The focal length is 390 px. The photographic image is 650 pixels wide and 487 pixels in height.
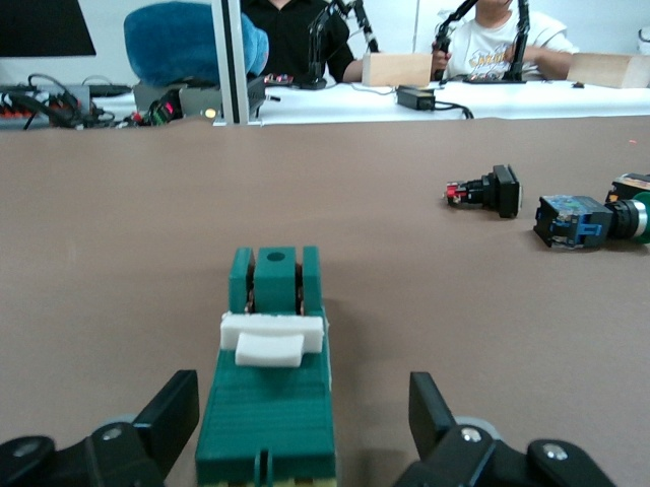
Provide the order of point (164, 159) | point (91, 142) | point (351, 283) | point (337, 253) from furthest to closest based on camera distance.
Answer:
point (91, 142), point (164, 159), point (337, 253), point (351, 283)

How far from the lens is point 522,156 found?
0.510 m

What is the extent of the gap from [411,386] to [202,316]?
0.430ft

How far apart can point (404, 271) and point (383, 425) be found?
12.4cm

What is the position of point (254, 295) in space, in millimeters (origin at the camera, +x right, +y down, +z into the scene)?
(-33, 21, 176)

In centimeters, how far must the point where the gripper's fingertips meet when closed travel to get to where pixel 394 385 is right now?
4.4

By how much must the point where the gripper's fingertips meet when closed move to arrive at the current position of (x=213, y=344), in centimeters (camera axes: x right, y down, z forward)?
(-4.9, -1.2, 4.1)

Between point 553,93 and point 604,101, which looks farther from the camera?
point 553,93

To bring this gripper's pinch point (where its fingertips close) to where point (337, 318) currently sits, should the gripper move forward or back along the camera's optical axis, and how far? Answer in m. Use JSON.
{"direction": "forward", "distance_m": 0.060}

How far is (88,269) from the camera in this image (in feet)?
0.883

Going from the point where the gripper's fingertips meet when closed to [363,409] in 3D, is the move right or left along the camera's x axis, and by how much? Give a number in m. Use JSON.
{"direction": "right", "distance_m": 0.025}

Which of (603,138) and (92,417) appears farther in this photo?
(603,138)

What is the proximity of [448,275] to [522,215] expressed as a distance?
0.135 meters

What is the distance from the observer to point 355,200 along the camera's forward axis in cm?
38.0

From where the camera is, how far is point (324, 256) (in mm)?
287

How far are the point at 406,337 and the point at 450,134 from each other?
490 mm

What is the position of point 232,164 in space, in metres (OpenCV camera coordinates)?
(-0.116, -0.101, 0.476)

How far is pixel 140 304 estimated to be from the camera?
234 mm

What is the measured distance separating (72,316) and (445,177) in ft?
1.222

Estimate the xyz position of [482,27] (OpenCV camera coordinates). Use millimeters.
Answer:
(633, -901, 1596)

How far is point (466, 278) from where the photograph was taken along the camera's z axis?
261 mm

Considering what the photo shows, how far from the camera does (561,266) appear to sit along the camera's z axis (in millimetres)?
274

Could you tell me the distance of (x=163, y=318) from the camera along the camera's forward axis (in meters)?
0.224

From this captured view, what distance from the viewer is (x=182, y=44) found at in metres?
0.730

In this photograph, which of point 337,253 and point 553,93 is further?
point 553,93

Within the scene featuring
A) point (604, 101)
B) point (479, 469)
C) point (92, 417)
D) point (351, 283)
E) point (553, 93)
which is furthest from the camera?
point (553, 93)

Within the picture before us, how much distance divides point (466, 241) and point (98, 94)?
1.117 metres
